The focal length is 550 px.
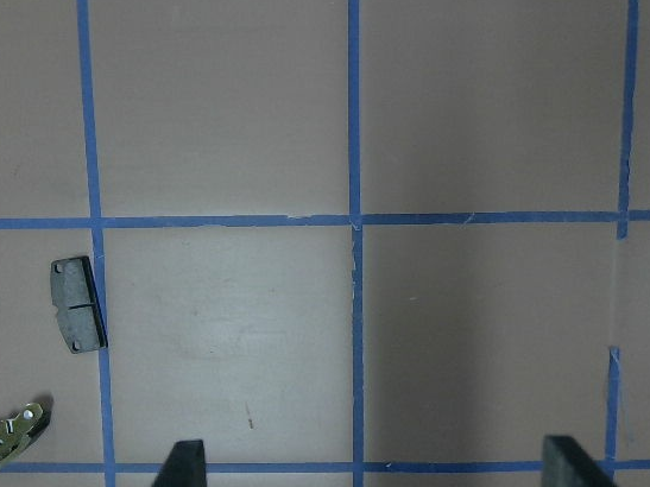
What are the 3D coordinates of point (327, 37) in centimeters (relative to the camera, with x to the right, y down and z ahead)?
(0.2, -18.2, 48.9)

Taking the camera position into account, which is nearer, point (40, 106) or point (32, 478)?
point (40, 106)

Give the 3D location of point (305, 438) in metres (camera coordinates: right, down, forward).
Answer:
(-0.018, 0.188, 0.527)

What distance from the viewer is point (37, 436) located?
51.8cm

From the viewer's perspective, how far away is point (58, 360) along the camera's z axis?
524 mm

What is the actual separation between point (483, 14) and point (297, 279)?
0.287 metres

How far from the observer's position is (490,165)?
0.498 meters

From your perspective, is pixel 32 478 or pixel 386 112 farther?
pixel 32 478

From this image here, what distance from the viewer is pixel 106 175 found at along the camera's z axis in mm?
505

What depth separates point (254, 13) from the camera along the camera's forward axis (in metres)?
0.488

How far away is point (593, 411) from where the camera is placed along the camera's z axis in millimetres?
519

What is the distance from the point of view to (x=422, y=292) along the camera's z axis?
510 millimetres

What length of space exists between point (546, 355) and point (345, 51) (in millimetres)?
335

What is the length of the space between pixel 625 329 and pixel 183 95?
459 mm

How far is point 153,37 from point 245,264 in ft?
0.713

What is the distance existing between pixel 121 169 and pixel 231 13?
170 mm

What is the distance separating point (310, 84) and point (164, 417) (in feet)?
1.119

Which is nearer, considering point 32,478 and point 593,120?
point 593,120

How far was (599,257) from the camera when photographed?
0.504 metres

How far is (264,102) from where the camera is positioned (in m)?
0.496

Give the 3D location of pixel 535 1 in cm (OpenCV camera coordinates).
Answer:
(18.3, -21.1, 48.2)
